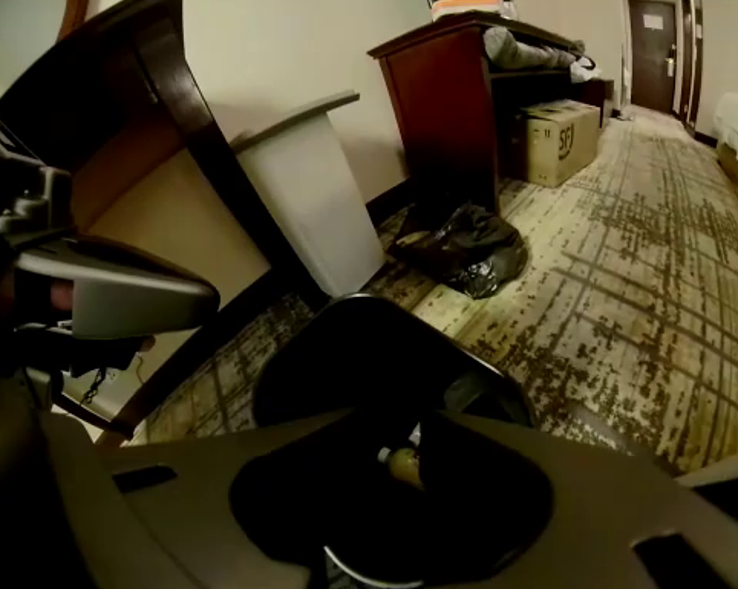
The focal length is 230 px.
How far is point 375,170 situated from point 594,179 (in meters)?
1.080

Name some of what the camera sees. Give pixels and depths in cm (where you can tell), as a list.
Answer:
- tied black trash bag (467,251): 55.5 cm
- bin (363,354)

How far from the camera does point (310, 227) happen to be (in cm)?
57.6

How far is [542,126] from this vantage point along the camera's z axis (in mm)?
657

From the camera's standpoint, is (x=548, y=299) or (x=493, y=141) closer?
(x=548, y=299)

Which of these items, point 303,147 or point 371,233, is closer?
point 303,147

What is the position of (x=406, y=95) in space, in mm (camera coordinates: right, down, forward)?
(121, -732, 681)

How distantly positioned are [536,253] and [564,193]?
47.2cm

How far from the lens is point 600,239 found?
542mm

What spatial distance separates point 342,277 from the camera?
0.710m

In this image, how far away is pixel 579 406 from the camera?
1.077ft

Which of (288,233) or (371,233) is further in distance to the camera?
(371,233)

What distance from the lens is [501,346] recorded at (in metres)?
0.482

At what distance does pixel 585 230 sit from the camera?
1.944 feet

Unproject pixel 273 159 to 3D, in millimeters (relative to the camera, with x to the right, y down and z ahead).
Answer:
(-211, -287, 443)

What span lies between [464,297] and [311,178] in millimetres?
510

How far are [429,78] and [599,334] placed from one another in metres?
0.899

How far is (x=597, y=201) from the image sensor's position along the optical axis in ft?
2.147
